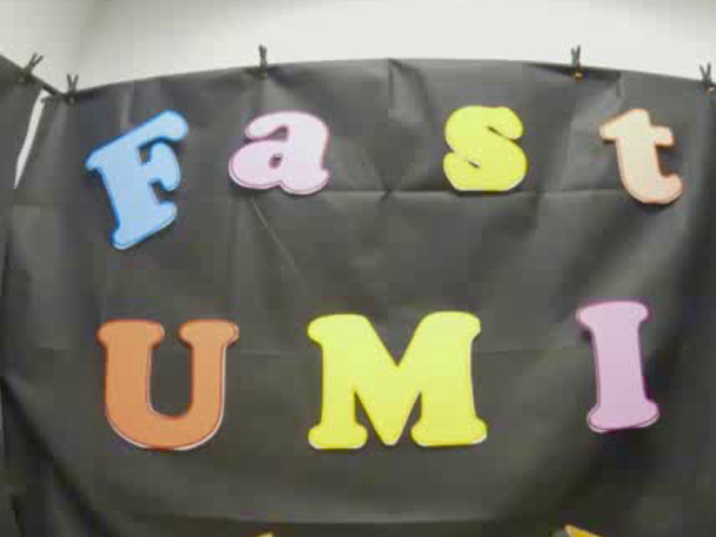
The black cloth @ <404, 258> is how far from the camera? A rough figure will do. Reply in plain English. Seen from the camera, the black cloth @ <404, 258> lies at a depth of 115 centimetres.
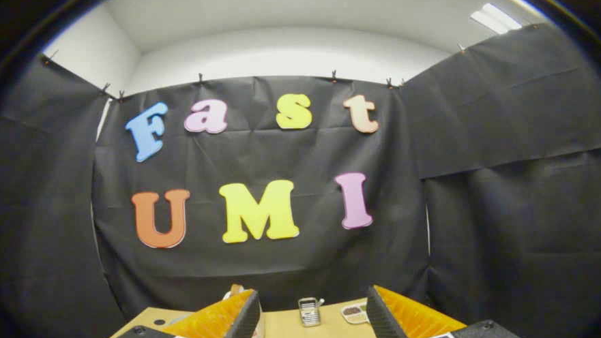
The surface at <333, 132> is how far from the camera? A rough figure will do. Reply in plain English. Seen from the camera, the surface at <333, 132> lies at a depth of 118 centimetres.
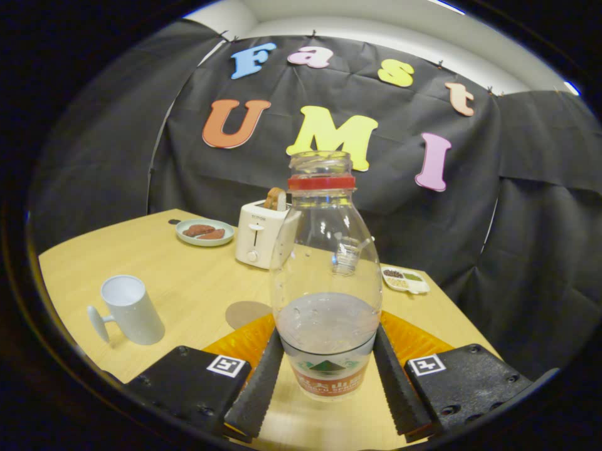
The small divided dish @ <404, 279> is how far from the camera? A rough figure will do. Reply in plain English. Seen from the camera, the small divided dish @ <404, 279> lies at a depth of 54 centimetres.
